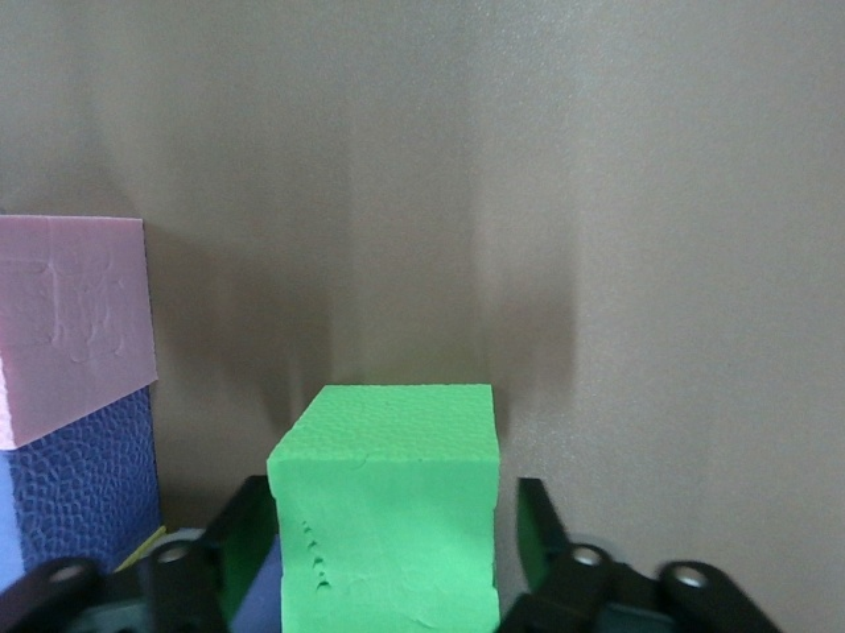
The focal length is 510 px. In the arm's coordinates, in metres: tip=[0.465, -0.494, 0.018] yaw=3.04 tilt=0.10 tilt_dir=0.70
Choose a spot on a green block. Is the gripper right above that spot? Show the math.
Green block: at (386, 508)
Spot straight below the gripper: (394, 515)
Gap right in the picture: about 0.005 m
Gap up in the picture: about 0.024 m
Picture right, in the arm's axes = (cos(yaw), sin(yaw)) = (cos(3.04), sin(3.04)) = (-0.995, 0.101)
Picture up, in the arm's axes = (-sin(yaw), cos(yaw)) = (-0.101, -0.995)
Move = gap right * picture right + gap up * picture up = 0.005 * (-0.995, 0.101) + 0.024 * (-0.101, -0.995) = (-0.007, -0.023) m
Goal = tip + move = (0.465, -0.494) + (-0.007, -0.023) = (0.458, -0.517) m
Length of the move = sqrt((-0.007)^2 + (-0.023)^2) = 0.024 m
Lined up (within 0.02 m)? 0.024 >= 0.02, so no
